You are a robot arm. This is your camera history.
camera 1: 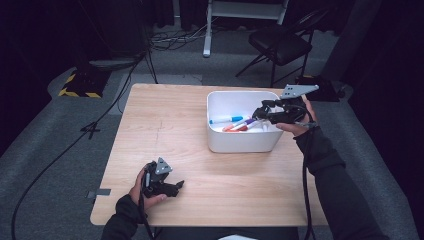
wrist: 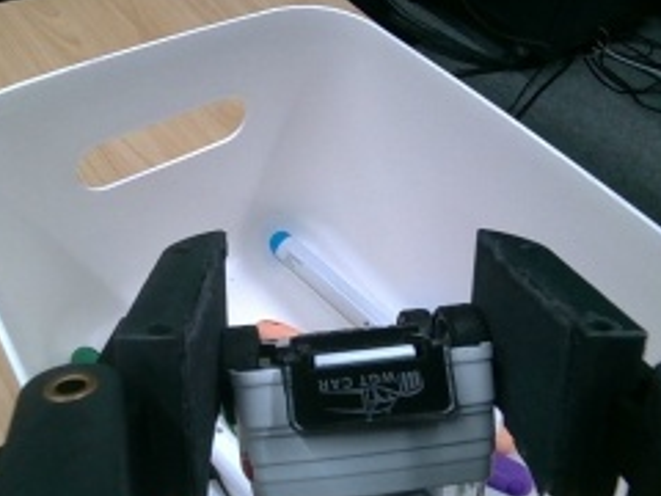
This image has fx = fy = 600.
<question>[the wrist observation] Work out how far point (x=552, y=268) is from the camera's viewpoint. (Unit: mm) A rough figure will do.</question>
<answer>87 mm</answer>
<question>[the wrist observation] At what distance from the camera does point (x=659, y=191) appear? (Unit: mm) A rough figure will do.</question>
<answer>1415 mm</answer>
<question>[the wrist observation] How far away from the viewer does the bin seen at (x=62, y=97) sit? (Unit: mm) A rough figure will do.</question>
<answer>213 mm</answer>
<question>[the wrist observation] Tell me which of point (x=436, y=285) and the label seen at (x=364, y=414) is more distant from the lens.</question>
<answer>point (x=436, y=285)</answer>
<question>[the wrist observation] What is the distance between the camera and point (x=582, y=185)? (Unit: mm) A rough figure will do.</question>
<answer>209 mm</answer>
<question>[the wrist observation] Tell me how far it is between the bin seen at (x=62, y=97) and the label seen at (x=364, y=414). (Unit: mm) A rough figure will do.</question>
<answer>181 mm</answer>
